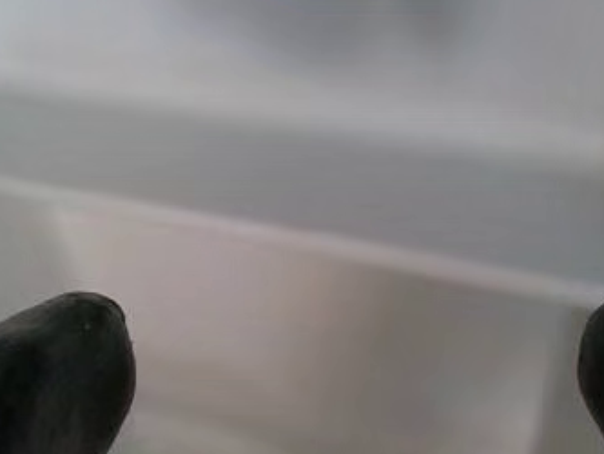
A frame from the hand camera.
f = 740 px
Camera distance of the spot at column 519, row 104, in inches?
Answer: 10.5 in
Tell me how far into the scene the spot at column 545, row 118 sits, measured from the camera. Use inches.
Answer: 10.5 in
how far apart the spot at column 545, row 118 and the spot at column 519, row 104
Use inches.
Answer: 0.4 in
Say the depth of the spot at column 26, row 187. Use inches.
Answer: 11.8 in
If I'm looking through this camera, how far away is the spot at column 387, row 449, in inches?
Answer: 17.0 in
Tell me the distance from the viewpoint to the spot at column 280, row 8. Use inches.
Answer: 11.0 in
